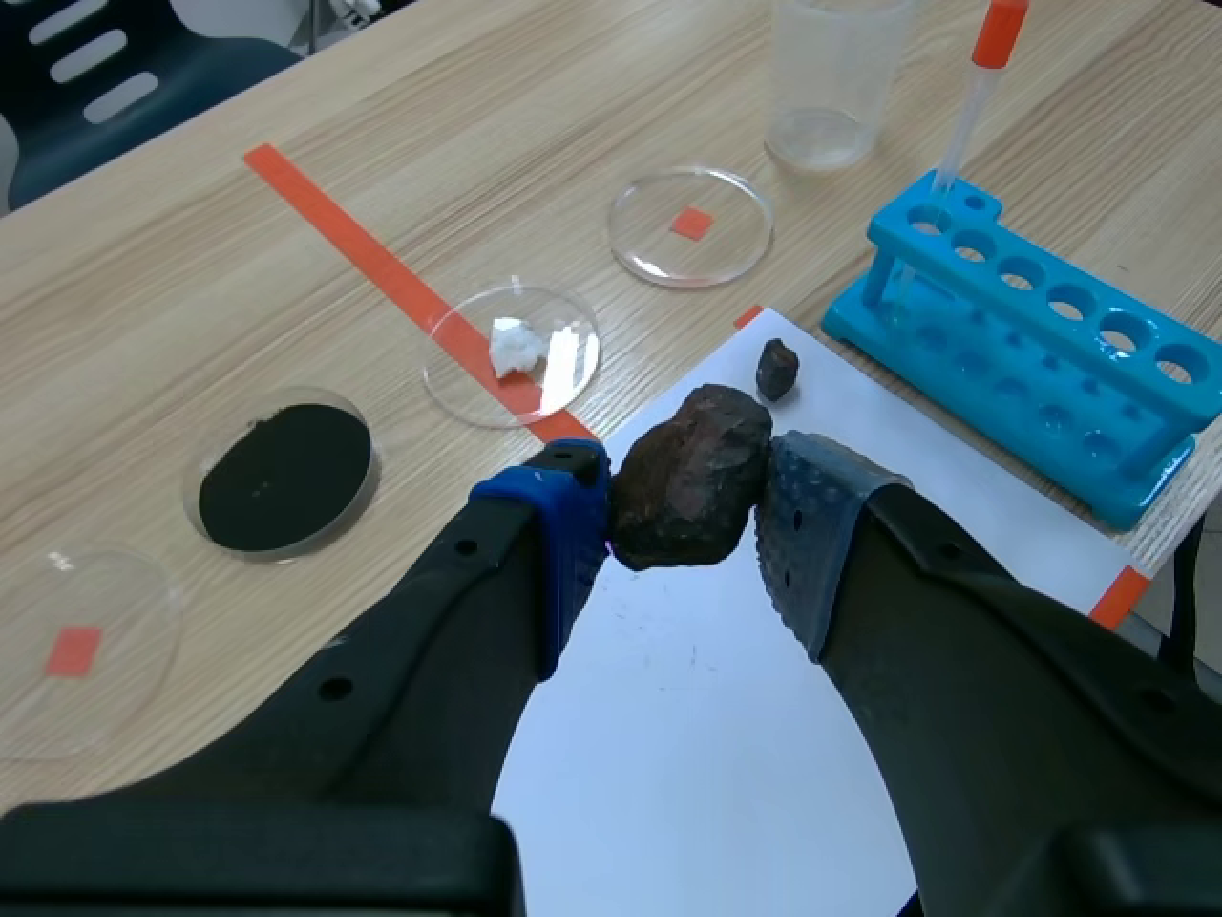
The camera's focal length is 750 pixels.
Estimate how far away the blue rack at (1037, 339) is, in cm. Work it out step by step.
Actual size ≈ 7.7 cm
Edges: (972, 424), (1077, 269)
Apparent size = √((1077 − 972)² + (424 − 269)²) = 187 px
Distance = focal length × actual size ÷ apparent size = 750 × 7.7 ÷ 187 = 30.9 cm
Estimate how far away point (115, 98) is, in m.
1.013
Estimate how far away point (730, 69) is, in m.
0.494
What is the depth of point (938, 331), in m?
0.359
